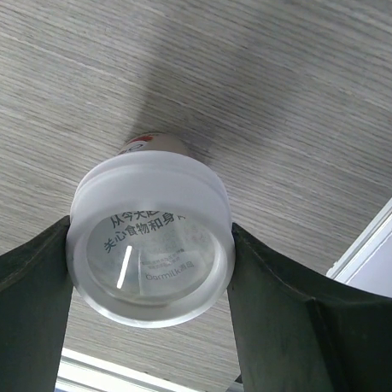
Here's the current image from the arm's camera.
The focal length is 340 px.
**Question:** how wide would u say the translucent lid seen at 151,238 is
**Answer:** My estimate is 0.059 m.

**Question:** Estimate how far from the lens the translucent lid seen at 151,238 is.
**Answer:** It's roughly 0.127 m from the lens.

